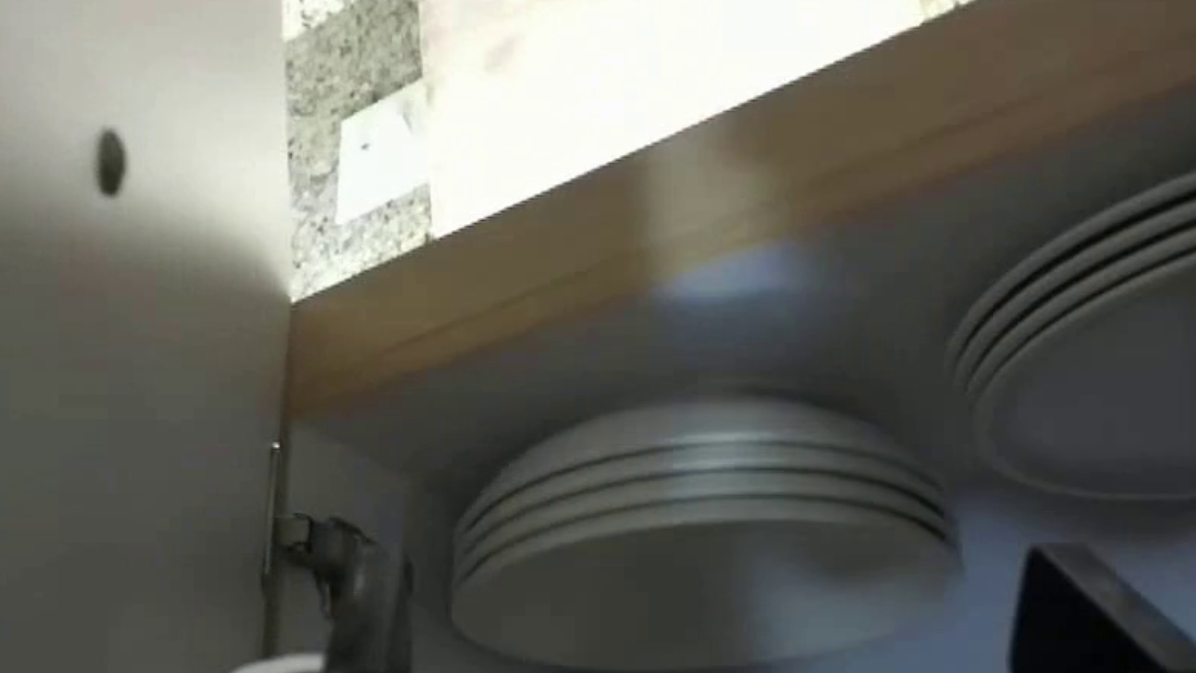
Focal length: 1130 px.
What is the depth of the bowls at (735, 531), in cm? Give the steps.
Physical size ≈ 21.6 cm
Opposite edges: (453, 554), (949, 514)
Size in the image = √((949 − 453)² + (554 − 514)²) = 498 px
Depth = focal length × physical size / size in the image = 1130 × 21.6 / 498 = 49.0 cm
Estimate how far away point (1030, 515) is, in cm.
58.1
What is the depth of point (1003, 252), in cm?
38.8
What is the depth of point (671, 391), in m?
0.471
